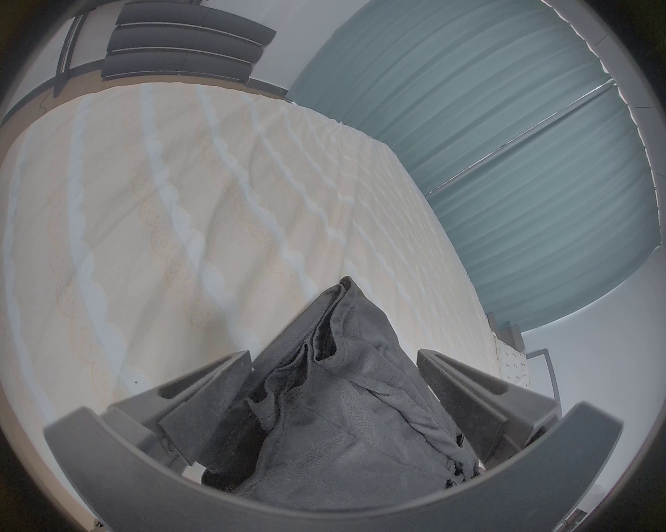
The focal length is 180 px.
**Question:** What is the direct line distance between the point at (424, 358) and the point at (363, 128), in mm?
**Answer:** 1686 millimetres

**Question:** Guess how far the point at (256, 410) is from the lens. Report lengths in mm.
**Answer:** 81 millimetres

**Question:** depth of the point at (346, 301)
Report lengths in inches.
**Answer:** 6.5 inches

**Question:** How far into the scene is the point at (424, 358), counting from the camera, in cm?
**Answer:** 8.3 centimetres

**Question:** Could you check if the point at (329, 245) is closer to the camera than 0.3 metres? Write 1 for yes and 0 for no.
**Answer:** 1

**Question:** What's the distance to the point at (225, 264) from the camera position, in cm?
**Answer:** 12.3 centimetres

